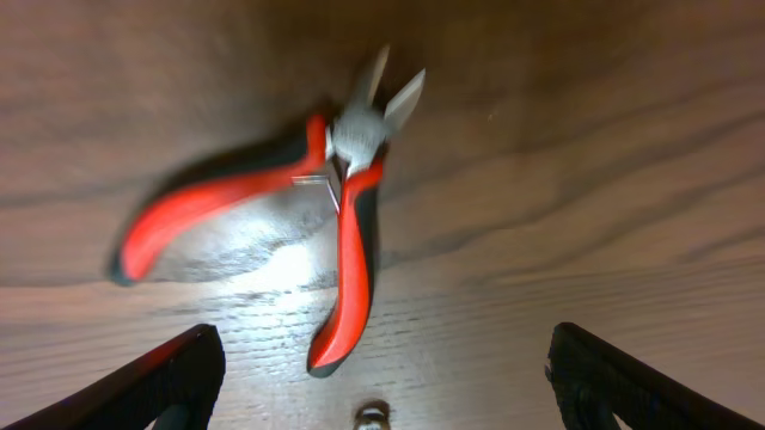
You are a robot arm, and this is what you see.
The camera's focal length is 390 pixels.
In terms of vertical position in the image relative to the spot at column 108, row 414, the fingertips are further up.
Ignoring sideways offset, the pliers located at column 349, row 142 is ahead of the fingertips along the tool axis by 4cm.
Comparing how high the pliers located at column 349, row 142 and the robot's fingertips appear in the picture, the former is higher.
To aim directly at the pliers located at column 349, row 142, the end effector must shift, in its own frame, up.
